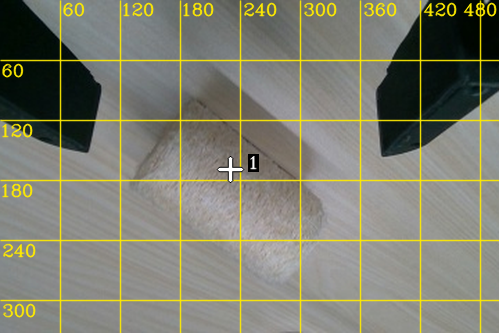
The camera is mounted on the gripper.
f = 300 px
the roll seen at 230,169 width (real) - 0.044 m.
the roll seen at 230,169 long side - 0.077 m.
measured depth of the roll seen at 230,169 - 0.121 m.
